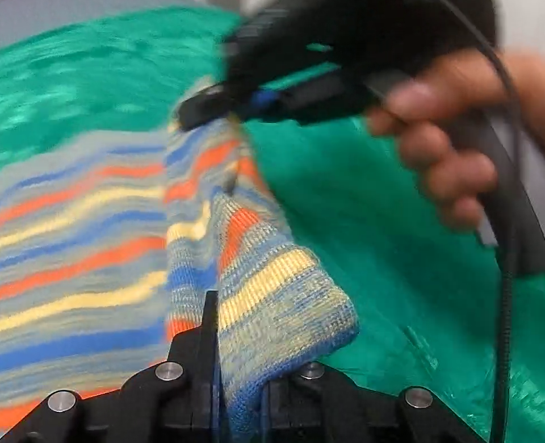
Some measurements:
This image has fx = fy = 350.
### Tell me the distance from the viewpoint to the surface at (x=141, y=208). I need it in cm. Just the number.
19.4

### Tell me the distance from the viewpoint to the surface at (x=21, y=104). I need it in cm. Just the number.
34.5

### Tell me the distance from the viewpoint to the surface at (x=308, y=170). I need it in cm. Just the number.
27.2

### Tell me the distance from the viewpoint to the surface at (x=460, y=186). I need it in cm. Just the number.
13.9

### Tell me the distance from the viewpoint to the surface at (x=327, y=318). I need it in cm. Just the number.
8.9

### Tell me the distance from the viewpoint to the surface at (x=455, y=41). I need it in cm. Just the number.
12.1

